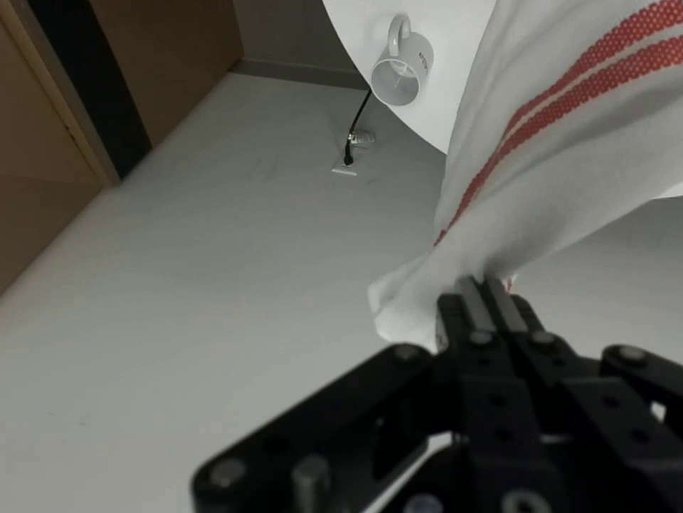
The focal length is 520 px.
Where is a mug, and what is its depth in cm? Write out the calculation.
Position in the image: (413, 60)
Opposite edges: (387, 105), (416, 32)
Size in the image = √((416 - 387)² + (105 - 32)²) = 79 px
Actual size ≈ 12.0 cm
Depth = focal length × actual size / size in the image = 520 × 12.0 / 79 = 79.0 cm
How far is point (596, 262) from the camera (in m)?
1.150
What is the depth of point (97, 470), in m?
0.892
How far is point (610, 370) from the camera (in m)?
0.120
